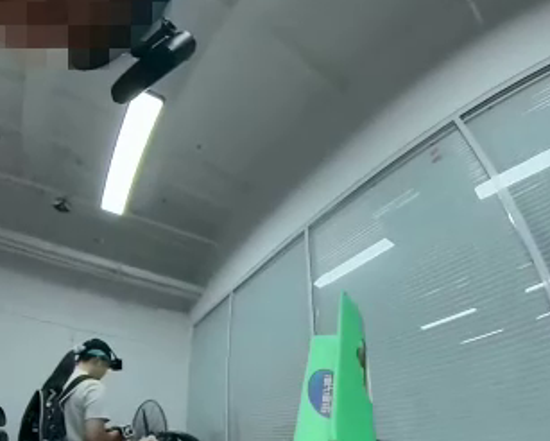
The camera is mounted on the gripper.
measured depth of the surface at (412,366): 34.3in
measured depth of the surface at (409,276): 43.1in
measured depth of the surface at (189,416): 102.1in
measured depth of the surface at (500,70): 45.8in
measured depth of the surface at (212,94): 105.8in
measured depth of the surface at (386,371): 37.8in
